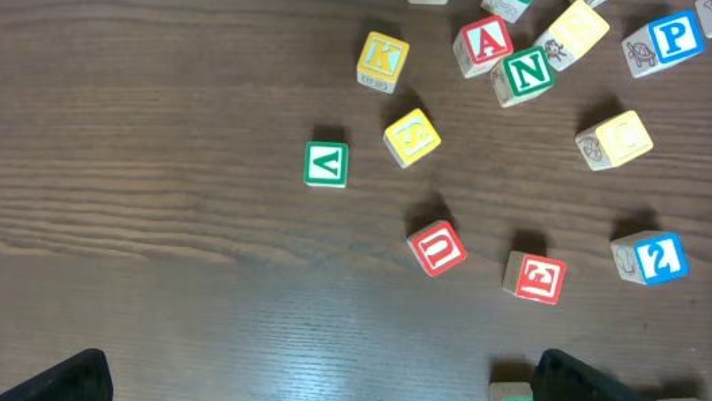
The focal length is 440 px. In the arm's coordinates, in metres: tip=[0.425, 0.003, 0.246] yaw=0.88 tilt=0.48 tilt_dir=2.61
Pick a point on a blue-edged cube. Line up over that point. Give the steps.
Blue-edged cube: pixel (666, 42)
Where the gripper would land: (341, 270)
Error right in the image ≈ 0.220 m
Error up in the image ≈ 0.162 m
Image right, in the arm's axes = (cos(yaw), sin(yaw)) = (cos(0.88), sin(0.88)) = (0.637, 0.771)
Image up, in the arm's axes = (-sin(yaw), cos(yaw)) = (-0.771, 0.637)
Move = error right × image right + error up × image up = 0.220 × (0.637, 0.771) + 0.162 × (-0.771, 0.637) = (0.015, 0.273) m
Target = tip + move = (0.425, 0.003) + (0.015, 0.273) = (0.440, 0.276) m
Distance to move = √(0.015² + 0.273²) = 0.273 m
Already lined up (within 0.02 m)? 0.273 ≥ 0.02, so no
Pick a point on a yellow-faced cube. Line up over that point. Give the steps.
Yellow-faced cube: pixel (411, 138)
Where the gripper would land: (341, 270)
Error right in the image ≈ 0.049 m
Error up in the image ≈ 0.098 m
Image right, in the arm's axes = (cos(yaw), sin(yaw)) = (cos(0.88), sin(0.88)) = (0.637, 0.771)
Image up, in the arm's axes = (-sin(yaw), cos(yaw)) = (-0.771, 0.637)
Move = error right × image right + error up × image up = 0.049 × (0.637, 0.771) + 0.098 × (-0.771, 0.637) = (-0.044, 0.100) m
Target = tip + move = (0.425, 0.003) + (-0.044, 0.100) = (0.381, 0.103) m
Distance to move = √((-0.044)² + 0.100²) = 0.109 m
Already lined up (within 0.02 m)? 0.109 ≥ 0.02, so no
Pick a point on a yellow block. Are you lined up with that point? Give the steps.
Yellow block: pixel (579, 29)
Where the gripper would land: (341, 270)
Error right in the image ≈ 0.163 m
Error up in the image ≈ 0.173 m
Image right, in the arm's axes = (cos(yaw), sin(yaw)) = (cos(0.88), sin(0.88)) = (0.637, 0.771)
Image up, in the arm's axes = (-sin(yaw), cos(yaw)) = (-0.771, 0.637)
Move = error right × image right + error up × image up = 0.163 × (0.637, 0.771) + 0.173 × (-0.771, 0.637) = (-0.030, 0.236) m
Target = tip + move = (0.425, 0.003) + (-0.030, 0.236) = (0.395, 0.239) m
Distance to move = √((-0.030)² + 0.236²) = 0.238 m
Lined up (within 0.02 m)? 0.238 ≥ 0.02, so no
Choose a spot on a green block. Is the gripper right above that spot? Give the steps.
Green block: pixel (328, 154)
Where the gripper would land: (341, 270)
Error right in the image ≈ -0.010 m
Error up in the image ≈ 0.086 m
Image right, in the arm's axes = (cos(yaw), sin(yaw)) = (cos(0.88), sin(0.88)) = (0.637, 0.771)
Image up, in the arm's axes = (-sin(yaw), cos(yaw)) = (-0.771, 0.637)
Move = error right × image right + error up × image up = -0.010 × (0.637, 0.771) + 0.086 × (-0.771, 0.637) = (-0.073, 0.047) m
Target = tip + move = (0.425, 0.003) + (-0.073, 0.047) = (0.352, 0.050) m
Distance to move = √((-0.073)² + 0.047²) = 0.087 m
Lined up (within 0.02 m)? 0.087 ≥ 0.02, so no
